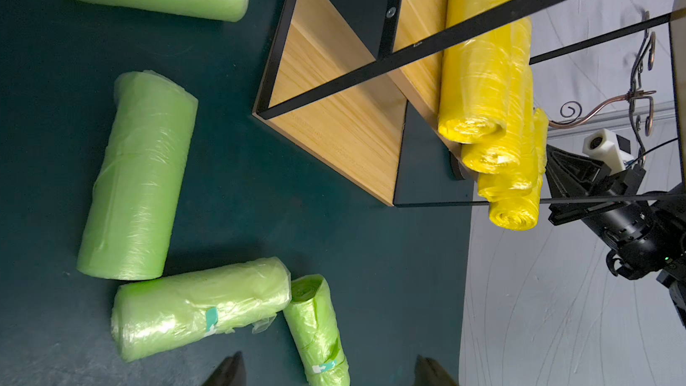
Query: Along the camera's left-right direction, which way would the outermost yellow roll near <476, 68> have to move to get farther from the light green roll near <138, 182>: left or right?
Result: Right.
Query: In a y-up frame laid over the photo, is the y component of the offset vector from the light green roll near <138, 182> toward the outermost yellow roll near <476, 68> positive or negative?
Result: Positive.
Query: In a horizontally flipped copy of this photo, which side of the light green roll near <138, 182> would the outermost yellow roll near <476, 68> be on: right or left?
Result: Left.
